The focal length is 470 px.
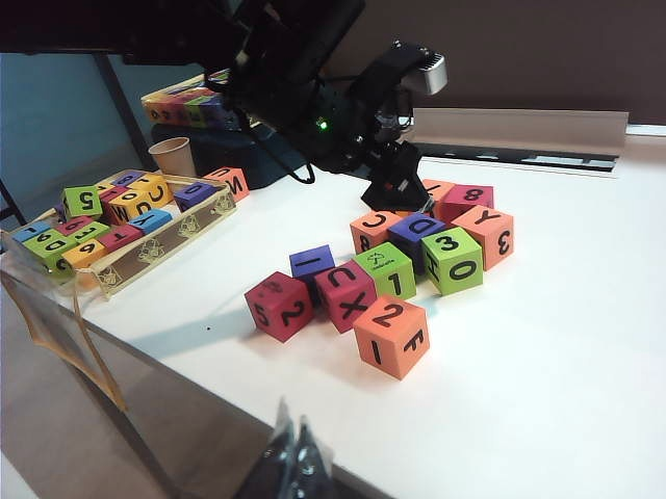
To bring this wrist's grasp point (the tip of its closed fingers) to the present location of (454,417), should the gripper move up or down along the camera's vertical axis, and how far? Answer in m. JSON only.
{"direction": "down", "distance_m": 0.106}

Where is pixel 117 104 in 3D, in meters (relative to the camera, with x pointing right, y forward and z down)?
(-1.370, 2.937, -0.888)

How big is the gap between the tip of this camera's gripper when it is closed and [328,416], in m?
0.351

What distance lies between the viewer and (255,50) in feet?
1.071

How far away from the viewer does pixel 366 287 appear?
1.645 ft

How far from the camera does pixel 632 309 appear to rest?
463 millimetres

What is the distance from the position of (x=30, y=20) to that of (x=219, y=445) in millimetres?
1215

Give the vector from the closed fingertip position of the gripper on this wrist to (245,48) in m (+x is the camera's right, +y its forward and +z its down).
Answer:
(-0.055, 0.228, -0.174)

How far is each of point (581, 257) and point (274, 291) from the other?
1.149 feet

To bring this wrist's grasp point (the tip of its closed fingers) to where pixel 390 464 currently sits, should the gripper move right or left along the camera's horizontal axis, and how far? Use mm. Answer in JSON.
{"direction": "right", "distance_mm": 50}

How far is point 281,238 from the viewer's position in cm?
71.2

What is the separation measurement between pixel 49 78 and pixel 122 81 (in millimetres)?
383

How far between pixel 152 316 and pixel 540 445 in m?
0.470

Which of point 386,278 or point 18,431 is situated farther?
point 18,431

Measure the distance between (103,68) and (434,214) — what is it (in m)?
2.833

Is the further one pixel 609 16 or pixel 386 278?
pixel 609 16

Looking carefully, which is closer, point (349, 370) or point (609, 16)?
point (349, 370)

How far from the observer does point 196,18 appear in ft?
0.992

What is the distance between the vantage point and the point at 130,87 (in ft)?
9.482

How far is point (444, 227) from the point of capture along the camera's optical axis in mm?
561

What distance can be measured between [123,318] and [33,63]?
2.601 m

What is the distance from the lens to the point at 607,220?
1.934 feet

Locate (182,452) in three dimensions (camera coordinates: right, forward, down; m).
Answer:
(-0.423, 1.286, 0.554)

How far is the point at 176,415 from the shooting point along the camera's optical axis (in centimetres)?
139.6

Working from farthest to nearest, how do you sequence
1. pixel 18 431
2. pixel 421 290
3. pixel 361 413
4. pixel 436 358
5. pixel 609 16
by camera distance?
pixel 18 431, pixel 609 16, pixel 421 290, pixel 436 358, pixel 361 413

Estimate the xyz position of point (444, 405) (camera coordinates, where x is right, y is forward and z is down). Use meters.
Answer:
(0.092, 0.413, 0.138)

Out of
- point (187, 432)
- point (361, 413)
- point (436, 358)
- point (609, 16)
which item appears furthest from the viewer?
point (187, 432)
